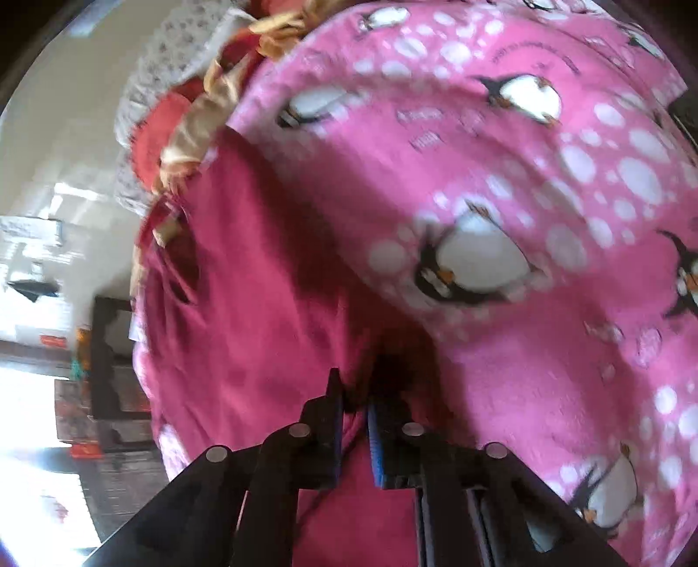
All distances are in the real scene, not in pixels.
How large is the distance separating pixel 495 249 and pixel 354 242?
7.4 centimetres

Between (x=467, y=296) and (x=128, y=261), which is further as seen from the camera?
(x=128, y=261)

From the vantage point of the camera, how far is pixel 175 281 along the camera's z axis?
0.240 m

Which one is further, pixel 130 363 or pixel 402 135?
pixel 130 363

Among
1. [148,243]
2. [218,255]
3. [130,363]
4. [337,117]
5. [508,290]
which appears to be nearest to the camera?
[508,290]

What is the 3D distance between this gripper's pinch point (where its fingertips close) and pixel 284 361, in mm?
48

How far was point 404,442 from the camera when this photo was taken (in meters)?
0.073

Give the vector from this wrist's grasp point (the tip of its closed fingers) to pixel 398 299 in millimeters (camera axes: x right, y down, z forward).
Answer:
(22, -41, 0)

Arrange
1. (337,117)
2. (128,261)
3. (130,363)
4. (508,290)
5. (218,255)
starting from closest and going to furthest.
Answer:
(508,290) < (337,117) < (218,255) < (128,261) < (130,363)

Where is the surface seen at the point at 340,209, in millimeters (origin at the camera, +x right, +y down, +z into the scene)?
(-6, -56, 144)

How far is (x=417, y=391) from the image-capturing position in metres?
0.113

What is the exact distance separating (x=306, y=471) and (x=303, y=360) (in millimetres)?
77

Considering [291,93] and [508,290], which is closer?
[508,290]

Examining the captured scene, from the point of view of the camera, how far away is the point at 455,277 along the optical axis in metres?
0.114

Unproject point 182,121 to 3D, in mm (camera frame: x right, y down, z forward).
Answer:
(-236, -264, 251)

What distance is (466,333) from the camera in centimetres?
11.0

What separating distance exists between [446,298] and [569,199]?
0.265 feet

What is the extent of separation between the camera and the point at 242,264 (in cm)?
17.5

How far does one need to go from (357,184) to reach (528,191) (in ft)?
0.293

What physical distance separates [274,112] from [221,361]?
0.684ft

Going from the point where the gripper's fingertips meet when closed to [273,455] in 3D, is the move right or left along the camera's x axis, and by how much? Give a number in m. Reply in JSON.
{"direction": "left", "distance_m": 0.022}

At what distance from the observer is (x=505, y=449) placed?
0.205 feet

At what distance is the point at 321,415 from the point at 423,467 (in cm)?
3.8

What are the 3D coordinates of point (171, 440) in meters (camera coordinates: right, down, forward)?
(-0.291, 0.213, 0.326)

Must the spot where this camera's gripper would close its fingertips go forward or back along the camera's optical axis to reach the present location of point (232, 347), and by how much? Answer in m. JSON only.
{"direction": "forward", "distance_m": 0.072}

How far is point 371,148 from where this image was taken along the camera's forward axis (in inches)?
5.01

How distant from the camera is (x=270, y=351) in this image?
0.163 meters
